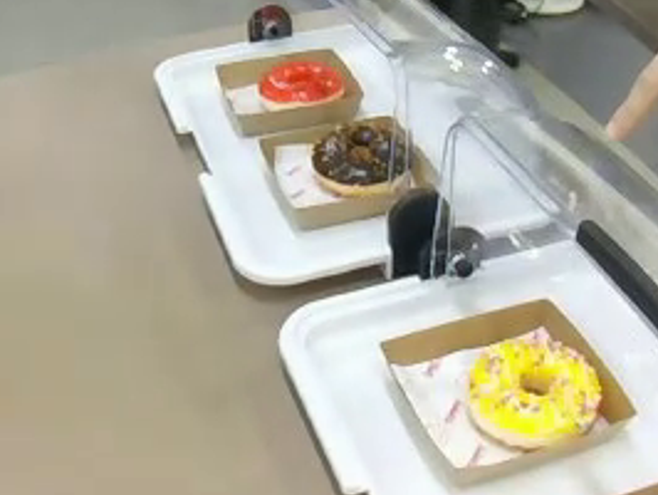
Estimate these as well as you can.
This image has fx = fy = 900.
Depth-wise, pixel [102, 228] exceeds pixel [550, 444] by 0.254 meters.
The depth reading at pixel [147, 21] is 3.443 meters.
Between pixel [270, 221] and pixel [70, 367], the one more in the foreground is pixel [70, 367].
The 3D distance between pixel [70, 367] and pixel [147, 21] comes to 2.975 meters.
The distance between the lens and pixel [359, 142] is 0.878 meters.
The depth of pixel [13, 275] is 0.780 meters.
